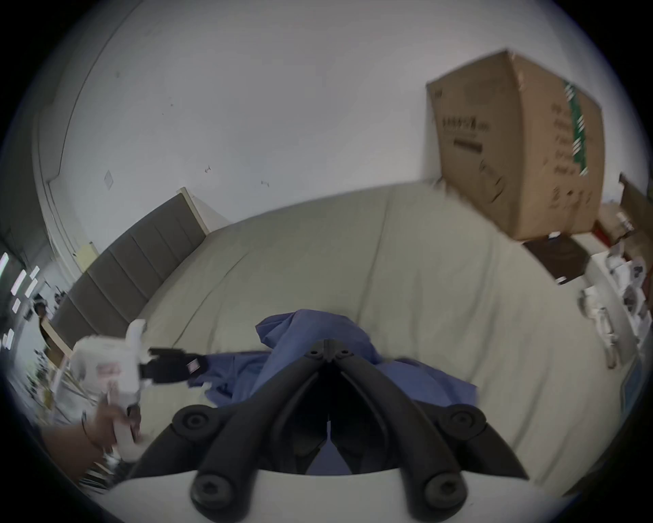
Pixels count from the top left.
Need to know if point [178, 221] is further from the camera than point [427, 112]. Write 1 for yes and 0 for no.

1

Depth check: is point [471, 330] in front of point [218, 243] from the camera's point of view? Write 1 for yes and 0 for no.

1

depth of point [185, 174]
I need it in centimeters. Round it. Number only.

97

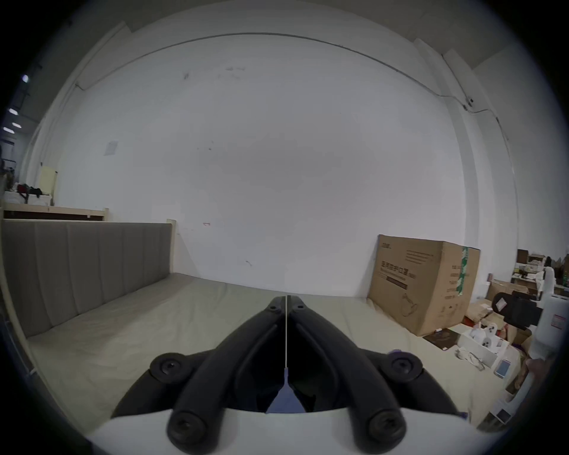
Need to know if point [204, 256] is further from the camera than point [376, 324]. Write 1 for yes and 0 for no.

1

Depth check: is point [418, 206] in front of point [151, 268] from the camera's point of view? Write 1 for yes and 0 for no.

0

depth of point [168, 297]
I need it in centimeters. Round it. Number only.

69

